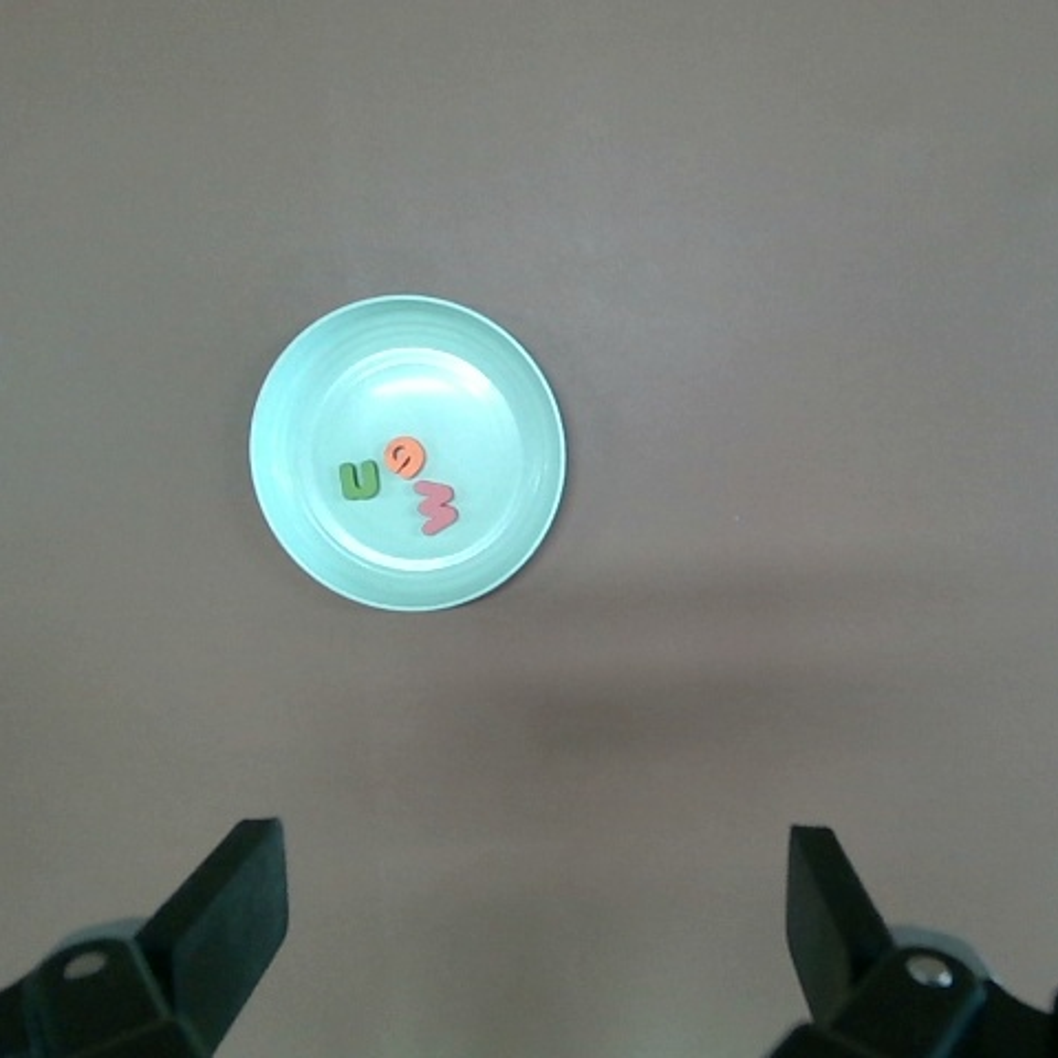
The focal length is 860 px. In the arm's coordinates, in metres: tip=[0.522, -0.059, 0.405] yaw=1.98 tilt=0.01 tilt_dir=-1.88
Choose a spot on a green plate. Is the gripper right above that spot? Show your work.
Green plate: pixel (329, 395)
Where the gripper would land: (584, 556)
Gap right in the picture ≈ -0.163 m
Gap up in the picture ≈ 0.109 m
Picture right, in the arm's axes = (cos(yaw), sin(yaw)) = (cos(1.98), sin(1.98)) = (-0.398, 0.917)
Picture up, in the arm's axes = (-sin(yaw), cos(yaw)) = (-0.917, -0.398)
Move = gap right × picture right + gap up × picture up = -0.163 × (-0.398, 0.917) + 0.109 × (-0.917, -0.398) = (-0.035, -0.193) m
Target = tip + move = (0.522, -0.059) + (-0.035, -0.193) = (0.487, -0.252) m
Distance to move = √((-0.035)² + (-0.193)²) = 0.196 m
Lined up (within 0.02 m)? 0.196 ≥ 0.02, so no
